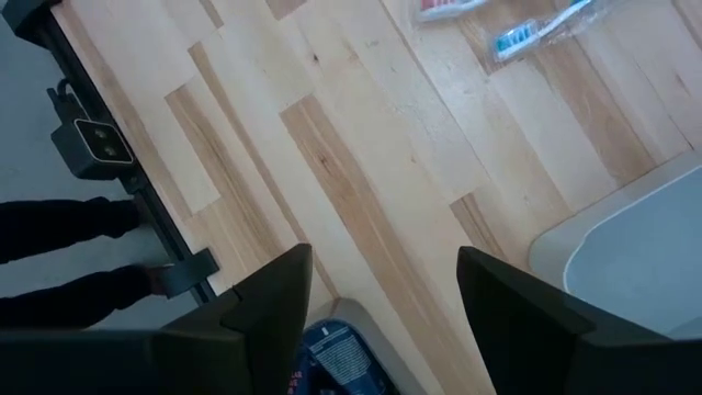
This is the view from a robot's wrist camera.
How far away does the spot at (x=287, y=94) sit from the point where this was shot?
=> 328 millimeters.
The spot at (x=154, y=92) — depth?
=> 340 millimeters.
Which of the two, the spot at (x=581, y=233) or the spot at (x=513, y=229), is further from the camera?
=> The spot at (x=513, y=229).
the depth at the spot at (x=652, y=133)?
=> 298 millimeters.
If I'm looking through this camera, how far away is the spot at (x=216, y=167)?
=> 335 millimeters.
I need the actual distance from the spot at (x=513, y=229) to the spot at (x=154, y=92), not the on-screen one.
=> 359 millimeters.
